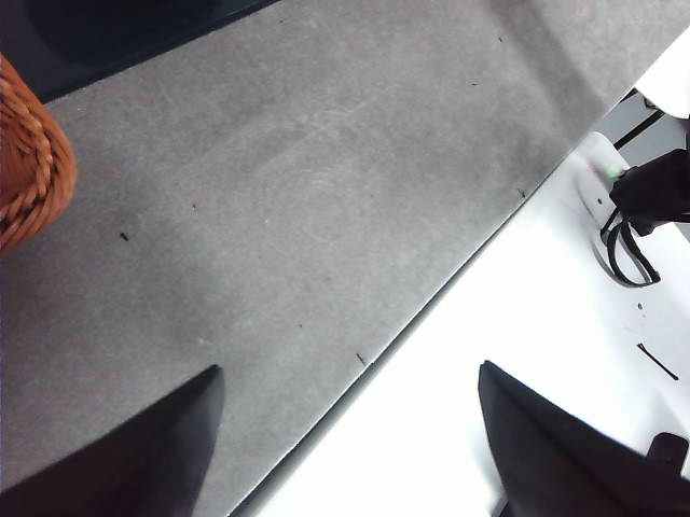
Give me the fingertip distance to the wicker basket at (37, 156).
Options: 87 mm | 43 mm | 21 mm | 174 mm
174 mm
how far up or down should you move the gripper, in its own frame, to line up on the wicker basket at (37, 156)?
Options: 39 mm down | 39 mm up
39 mm up
